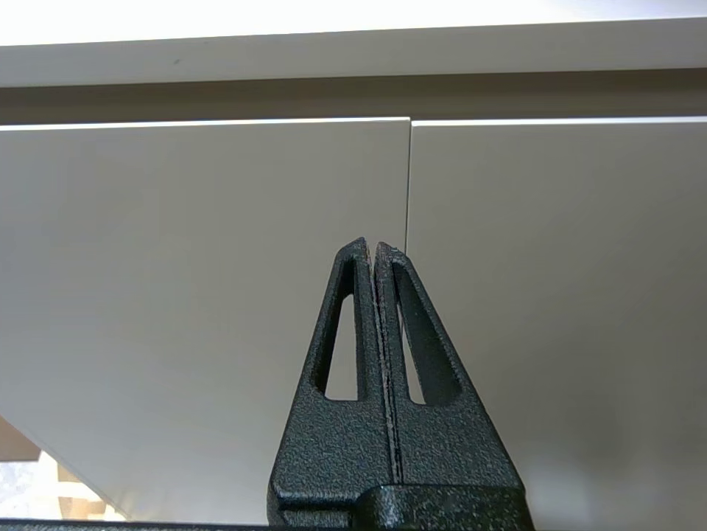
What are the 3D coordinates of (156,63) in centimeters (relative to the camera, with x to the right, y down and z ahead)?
(-10.4, -10.7, 24.9)

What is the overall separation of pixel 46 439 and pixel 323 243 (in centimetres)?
53.1

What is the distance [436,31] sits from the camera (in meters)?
0.233

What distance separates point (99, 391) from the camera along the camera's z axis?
0.502 m

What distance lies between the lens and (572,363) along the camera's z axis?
408mm

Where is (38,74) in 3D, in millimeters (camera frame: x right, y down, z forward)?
(-174, -105, 256)

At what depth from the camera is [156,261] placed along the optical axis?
1.153ft

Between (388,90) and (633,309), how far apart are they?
0.246 metres

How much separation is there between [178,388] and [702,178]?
46.8 centimetres

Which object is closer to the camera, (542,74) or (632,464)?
(542,74)

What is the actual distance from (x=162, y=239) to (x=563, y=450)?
46.1 centimetres

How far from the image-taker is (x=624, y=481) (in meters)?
0.566

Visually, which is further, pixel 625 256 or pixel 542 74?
pixel 625 256

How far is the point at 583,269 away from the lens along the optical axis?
332mm

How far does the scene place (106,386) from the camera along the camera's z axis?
0.493 m

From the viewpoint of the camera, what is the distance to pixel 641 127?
259 mm

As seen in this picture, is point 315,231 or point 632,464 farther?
point 632,464
